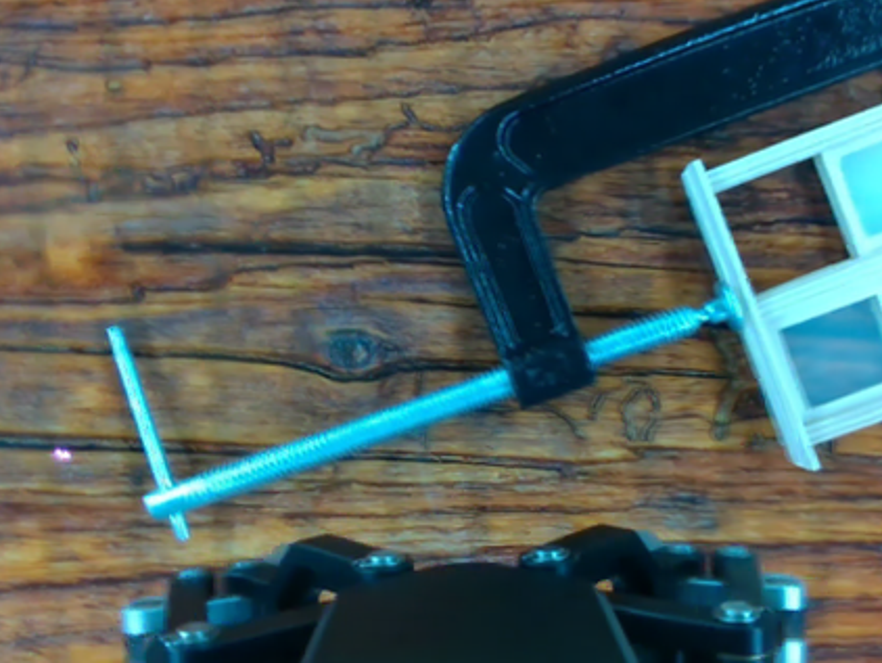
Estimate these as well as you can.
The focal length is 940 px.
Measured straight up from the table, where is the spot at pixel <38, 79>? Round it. 0 centimeters
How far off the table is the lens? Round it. 44 centimeters
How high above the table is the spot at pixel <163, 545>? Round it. 0 centimeters
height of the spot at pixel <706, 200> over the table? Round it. 2 centimeters
